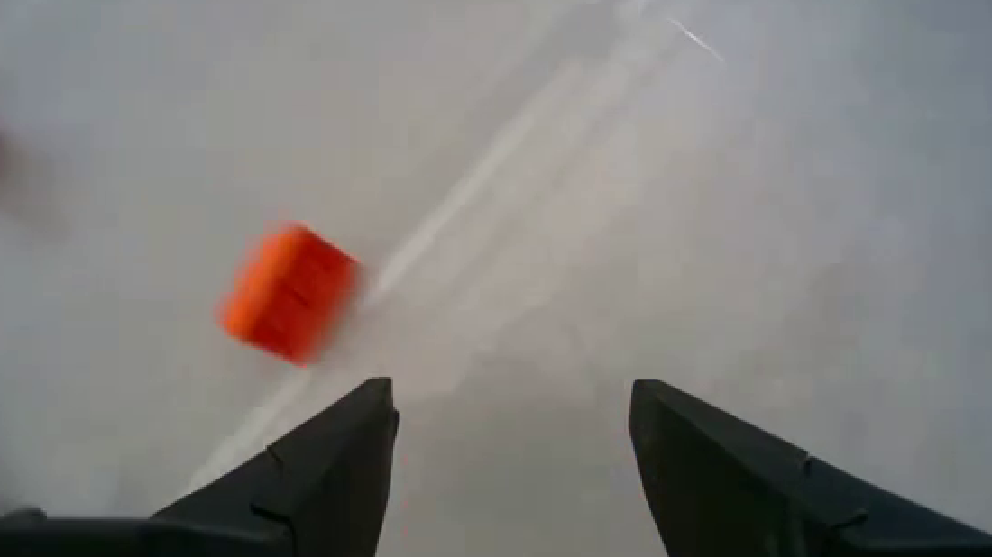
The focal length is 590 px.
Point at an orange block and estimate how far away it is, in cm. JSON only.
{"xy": [289, 291], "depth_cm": 21.8}
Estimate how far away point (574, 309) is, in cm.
23.6
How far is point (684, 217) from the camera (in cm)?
23.7
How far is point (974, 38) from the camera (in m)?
0.24
